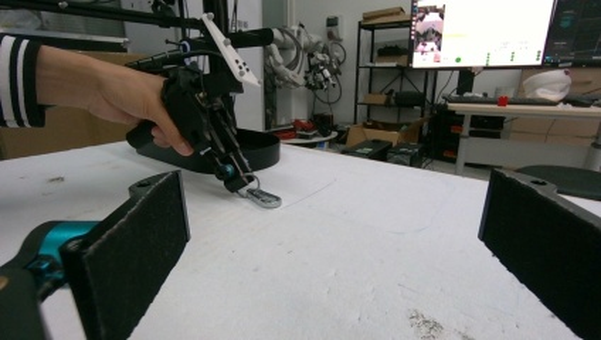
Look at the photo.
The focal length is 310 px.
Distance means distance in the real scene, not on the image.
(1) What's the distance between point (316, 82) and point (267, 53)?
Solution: 54 centimeters.
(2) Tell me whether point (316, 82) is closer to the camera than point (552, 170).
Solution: No.
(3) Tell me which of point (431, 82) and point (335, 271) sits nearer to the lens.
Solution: Point (335, 271).
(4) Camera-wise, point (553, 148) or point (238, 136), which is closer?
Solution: Point (238, 136).
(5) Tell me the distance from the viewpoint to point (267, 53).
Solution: 275 centimeters.
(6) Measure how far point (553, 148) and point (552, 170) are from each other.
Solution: 67 centimeters.
